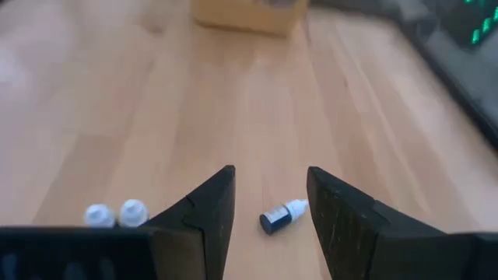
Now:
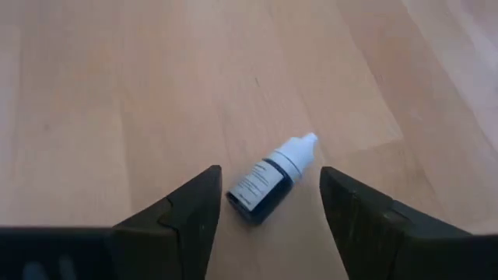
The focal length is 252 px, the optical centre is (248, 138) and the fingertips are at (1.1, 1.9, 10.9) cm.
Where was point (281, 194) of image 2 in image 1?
[286, 222]
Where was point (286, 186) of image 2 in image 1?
[289, 219]
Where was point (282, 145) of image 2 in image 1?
[291, 201]
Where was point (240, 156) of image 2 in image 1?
[269, 201]
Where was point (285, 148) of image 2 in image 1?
[292, 201]
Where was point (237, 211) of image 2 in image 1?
[261, 225]
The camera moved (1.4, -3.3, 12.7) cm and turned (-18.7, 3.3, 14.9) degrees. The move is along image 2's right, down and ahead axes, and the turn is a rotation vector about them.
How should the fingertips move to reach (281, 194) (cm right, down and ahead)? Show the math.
In image 1: (286, 222)
Lens distortion: small
Corrected for the turn = (286, 222) rotated by (18.7, -3.3, -14.9) degrees = (279, 127)
Shift in y = 127 - 194 = -67 px
Pixels from centre = 127 - 138 = -11 px
Depth = (focal length · move down - pixels from centre · move ahead) / shift = (252 · (-3.3) - (-11) · 12.7) / (-67) = (-831.6 - (-139.7)) / (-67) = -691.9 / (-67) = 10.3 cm
Right of the camera = (x - centre x) · depth / focal length = (281 - 248) · 10.3 / 252 = 1.3 cm
Down from the camera = (y - centre y) · depth / focal length = (194 - 138) · 10.3 / 252 = 2.3 cm
From the fingertips = (right, down, depth) - fingertips = (1.3, 2.3, 10.3) - (1.1, 1.9, 10.9) = (0.2, 0.4, -0.6) cm
Between the fingers? yes
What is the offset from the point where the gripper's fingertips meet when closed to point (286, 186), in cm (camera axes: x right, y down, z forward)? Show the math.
In image 1: (289, 219)
Lens distortion: small
Corrected for the turn = (289, 219) rotated by (18.7, -3.3, -14.9) degrees = (281, 124)
Shift in y = 124 - 186 = -62 px
Pixels from centre = 124 - 138 = -14 px
Depth = (focal length · move down - pixels from centre · move ahead) / shift = (252 · (-3.3) - (-14) · 12.7) / (-62) = (-831.6 - (-177.8)) / (-62) = -653.8 / (-62) = 10.5 cm
Right of the camera = (x - centre x) · depth / focal length = (286 - 248) · 10.5 / 252 = 1.6 cm
Down from the camera = (y - centre y) · depth / focal length = (186 - 138) · 10.5 / 252 = 2.0 cm
From the fingertips = (right, down, depth) - fingertips = (1.6, 2.0, 10.5) - (1.1, 1.9, 10.9) = (0.5, 0.1, -0.4) cm
Between the fingers? yes
